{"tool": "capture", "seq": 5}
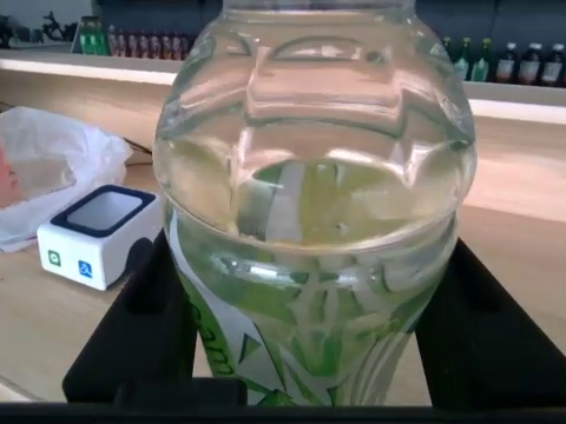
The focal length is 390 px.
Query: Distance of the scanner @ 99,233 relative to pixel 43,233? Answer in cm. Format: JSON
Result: {"result_cm": 7.0}
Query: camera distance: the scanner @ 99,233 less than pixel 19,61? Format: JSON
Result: {"result": true}
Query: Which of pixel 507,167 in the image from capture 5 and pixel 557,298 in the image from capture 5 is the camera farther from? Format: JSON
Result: {"result": "pixel 507,167 in the image from capture 5"}
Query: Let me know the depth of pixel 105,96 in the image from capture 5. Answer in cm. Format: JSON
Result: {"result_cm": 82.0}
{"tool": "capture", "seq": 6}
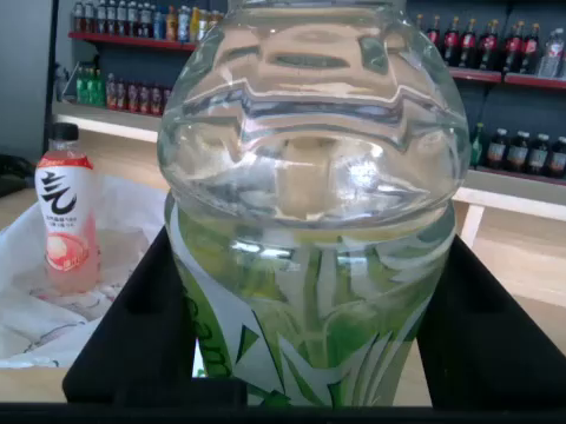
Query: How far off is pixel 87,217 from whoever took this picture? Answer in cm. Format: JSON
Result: {"result_cm": 46.0}
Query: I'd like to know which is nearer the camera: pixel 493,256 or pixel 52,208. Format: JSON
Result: {"result": "pixel 52,208"}
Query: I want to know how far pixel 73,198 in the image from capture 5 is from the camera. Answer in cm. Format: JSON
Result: {"result_cm": 50.7}
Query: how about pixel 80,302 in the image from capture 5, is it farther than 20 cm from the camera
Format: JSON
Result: {"result": true}
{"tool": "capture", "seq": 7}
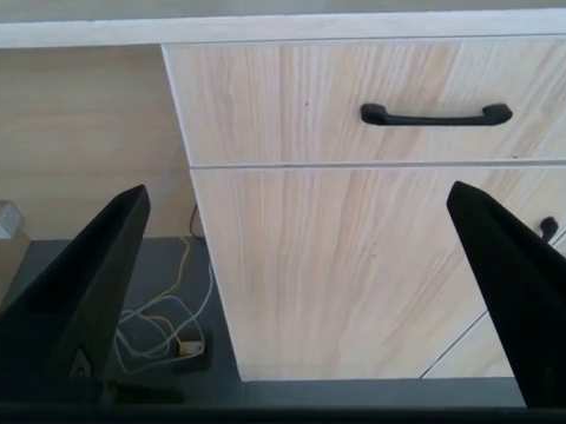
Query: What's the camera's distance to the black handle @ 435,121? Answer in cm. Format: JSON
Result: {"result_cm": 35.3}
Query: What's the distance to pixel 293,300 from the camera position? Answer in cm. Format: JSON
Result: {"result_cm": 67.1}
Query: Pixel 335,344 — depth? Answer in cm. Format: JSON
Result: {"result_cm": 84.3}
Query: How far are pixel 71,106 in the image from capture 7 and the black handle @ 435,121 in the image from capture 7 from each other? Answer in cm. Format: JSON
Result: {"result_cm": 85.6}
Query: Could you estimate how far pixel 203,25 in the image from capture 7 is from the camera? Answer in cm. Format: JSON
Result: {"result_cm": 27.8}
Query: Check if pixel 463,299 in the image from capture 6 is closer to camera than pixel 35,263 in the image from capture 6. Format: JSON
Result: {"result": true}
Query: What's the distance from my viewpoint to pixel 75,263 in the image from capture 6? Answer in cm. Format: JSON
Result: {"result_cm": 46.6}
